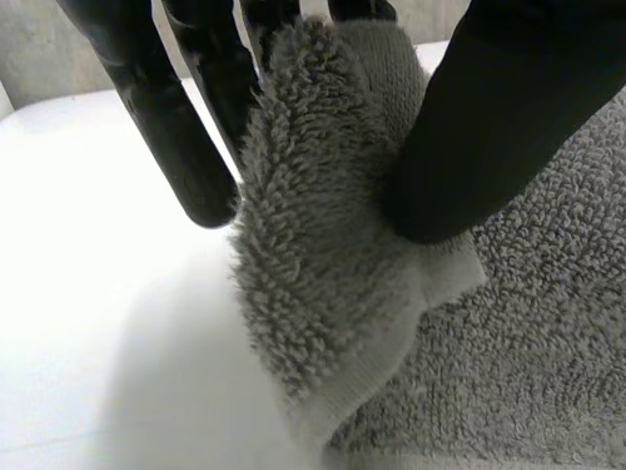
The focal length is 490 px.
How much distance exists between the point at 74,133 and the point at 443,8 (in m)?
0.480

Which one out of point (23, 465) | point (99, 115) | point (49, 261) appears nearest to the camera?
point (23, 465)

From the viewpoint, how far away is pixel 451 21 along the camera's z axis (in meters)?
0.648

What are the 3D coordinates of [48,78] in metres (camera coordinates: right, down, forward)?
(-0.334, -0.198, 0.635)

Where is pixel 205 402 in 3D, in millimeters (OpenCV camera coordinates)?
(-41, 64, 193)

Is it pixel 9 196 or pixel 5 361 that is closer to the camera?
pixel 5 361

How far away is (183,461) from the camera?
0.173m

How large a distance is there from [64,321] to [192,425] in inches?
4.10

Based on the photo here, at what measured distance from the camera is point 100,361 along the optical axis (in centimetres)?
22.1

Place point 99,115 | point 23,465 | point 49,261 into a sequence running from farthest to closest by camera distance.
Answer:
point 99,115
point 49,261
point 23,465

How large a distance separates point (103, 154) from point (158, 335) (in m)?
0.270

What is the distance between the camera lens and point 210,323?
0.760 feet

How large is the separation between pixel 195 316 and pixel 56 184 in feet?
0.758

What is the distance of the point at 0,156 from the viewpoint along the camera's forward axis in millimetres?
478

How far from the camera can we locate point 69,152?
0.459m

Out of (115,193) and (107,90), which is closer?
(115,193)

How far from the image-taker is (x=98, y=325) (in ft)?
0.796

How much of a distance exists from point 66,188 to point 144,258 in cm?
14.6

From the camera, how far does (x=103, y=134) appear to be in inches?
19.44

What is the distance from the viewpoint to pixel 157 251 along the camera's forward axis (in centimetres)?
29.4

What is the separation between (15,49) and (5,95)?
5.8 centimetres

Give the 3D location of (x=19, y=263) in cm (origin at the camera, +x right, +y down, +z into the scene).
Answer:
(-17.3, 1.7, 30.2)

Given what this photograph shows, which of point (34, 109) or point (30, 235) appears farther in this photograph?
point (34, 109)
